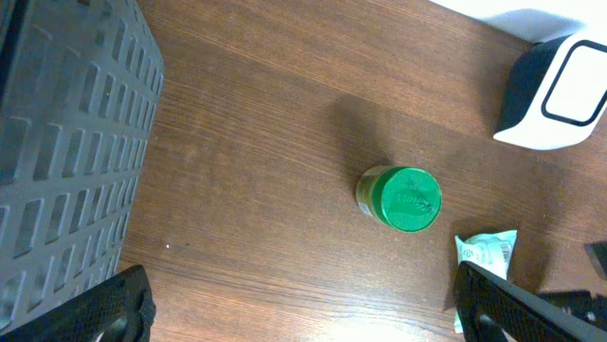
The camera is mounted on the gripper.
Aim at the gray basket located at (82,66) image vertical direction: Up
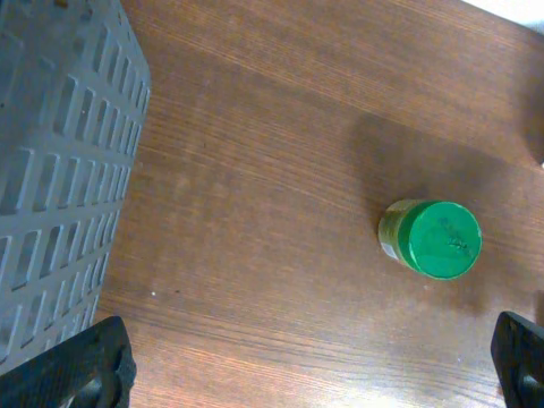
Aim at the gray basket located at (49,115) image vertical direction: Up
